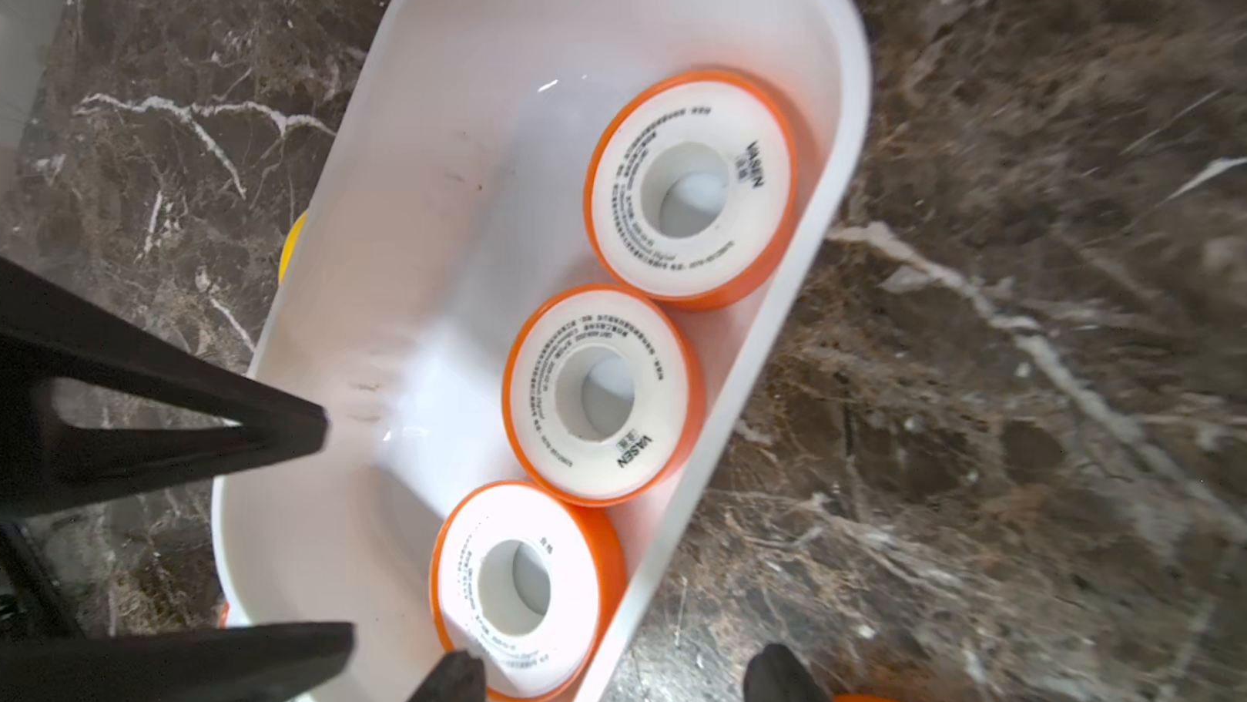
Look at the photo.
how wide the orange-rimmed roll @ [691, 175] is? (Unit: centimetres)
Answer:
about 7.1 cm
